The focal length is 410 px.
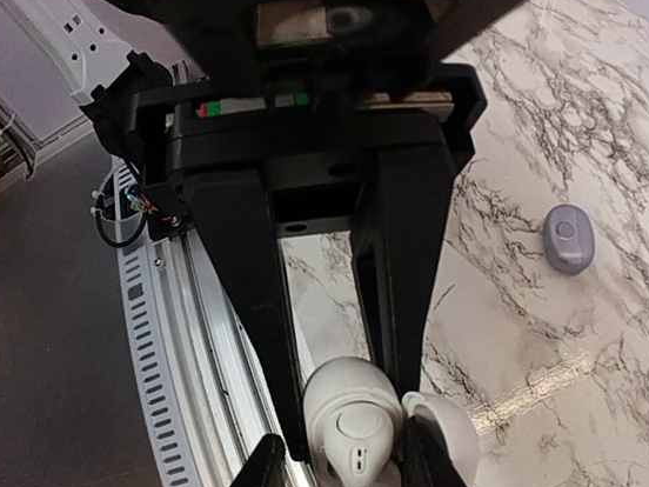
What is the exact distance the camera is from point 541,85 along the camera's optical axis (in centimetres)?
42.0

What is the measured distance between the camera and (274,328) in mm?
95

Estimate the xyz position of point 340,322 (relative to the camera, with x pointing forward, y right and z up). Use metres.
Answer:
(0.333, 0.013, -0.066)

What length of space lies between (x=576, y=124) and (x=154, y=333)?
49.9 centimetres

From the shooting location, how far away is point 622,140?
365 millimetres

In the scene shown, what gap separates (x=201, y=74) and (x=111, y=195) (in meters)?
0.229

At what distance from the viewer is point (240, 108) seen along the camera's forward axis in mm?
96

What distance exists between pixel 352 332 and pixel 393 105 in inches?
9.91

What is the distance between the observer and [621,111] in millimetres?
385

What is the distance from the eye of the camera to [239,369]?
329 mm

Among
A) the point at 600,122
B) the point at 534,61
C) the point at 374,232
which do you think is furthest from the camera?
the point at 534,61

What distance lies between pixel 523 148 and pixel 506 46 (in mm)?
187

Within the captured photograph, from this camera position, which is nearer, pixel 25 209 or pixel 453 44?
pixel 453 44

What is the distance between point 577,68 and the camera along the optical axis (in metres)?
0.426

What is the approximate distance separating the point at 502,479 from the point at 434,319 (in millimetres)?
142

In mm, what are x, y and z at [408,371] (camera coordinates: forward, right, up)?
(97, 21, -32)

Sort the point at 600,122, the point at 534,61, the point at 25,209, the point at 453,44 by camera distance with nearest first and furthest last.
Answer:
the point at 453,44, the point at 600,122, the point at 534,61, the point at 25,209

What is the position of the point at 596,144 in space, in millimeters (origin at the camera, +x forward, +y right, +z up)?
(370, 300, 110)

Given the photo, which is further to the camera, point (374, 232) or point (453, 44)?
point (374, 232)

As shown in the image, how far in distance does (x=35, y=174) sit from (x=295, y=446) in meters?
0.628

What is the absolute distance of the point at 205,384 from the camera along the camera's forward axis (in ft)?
1.073

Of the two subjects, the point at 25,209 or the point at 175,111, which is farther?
the point at 25,209

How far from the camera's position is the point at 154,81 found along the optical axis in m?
0.337
